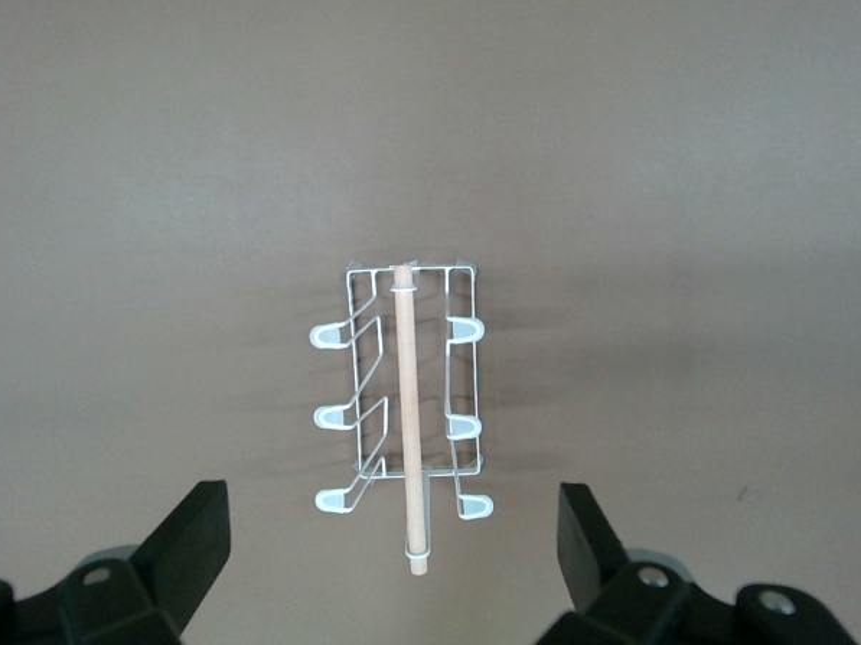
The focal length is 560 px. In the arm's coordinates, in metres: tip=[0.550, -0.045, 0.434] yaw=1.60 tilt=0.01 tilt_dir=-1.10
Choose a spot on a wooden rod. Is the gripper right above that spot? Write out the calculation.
Wooden rod: at (403, 276)
Where the gripper would land: (423, 326)
Gap right in the image: about -0.009 m
Gap up in the image: about 0.059 m
Image right, in the arm's axes = (cos(yaw), sin(yaw)) = (cos(1.60), sin(1.60)) = (-0.029, 1.000)
Image up, in the arm's axes = (-sin(yaw), cos(yaw)) = (-1.000, -0.029)
Move = gap right * image right + gap up * image up = -0.009 * (-0.029, 1.000) + 0.059 * (-1.000, -0.029) = (-0.059, -0.011) m
Target = tip + move = (0.550, -0.045) + (-0.059, -0.011) = (0.491, -0.056) m
Length of the move = sqrt((-0.059)^2 + (-0.011)^2) = 0.060 m
Lined up (within 0.02 m)? 0.060 >= 0.02, so no
